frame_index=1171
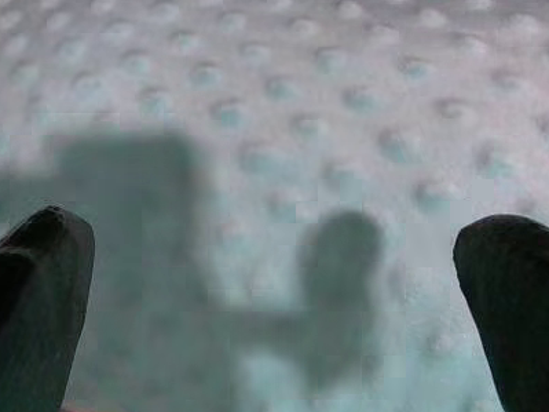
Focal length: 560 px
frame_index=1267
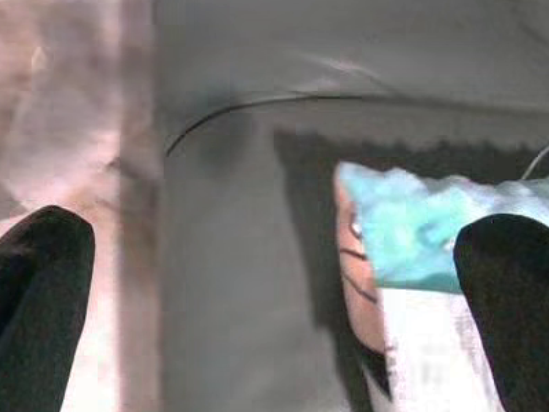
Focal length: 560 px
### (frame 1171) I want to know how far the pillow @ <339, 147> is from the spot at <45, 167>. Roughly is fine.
roughly 9 cm

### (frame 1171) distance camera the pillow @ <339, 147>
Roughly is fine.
That's 16 cm.

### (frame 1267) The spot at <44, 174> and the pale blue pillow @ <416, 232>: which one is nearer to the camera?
That would be the pale blue pillow @ <416, 232>.

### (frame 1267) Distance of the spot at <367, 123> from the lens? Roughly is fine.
Close to 32 cm.

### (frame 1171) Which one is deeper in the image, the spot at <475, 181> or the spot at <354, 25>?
The more distant is the spot at <354, 25>.

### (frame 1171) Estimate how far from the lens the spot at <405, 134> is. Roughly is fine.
I'd estimate 16 cm.

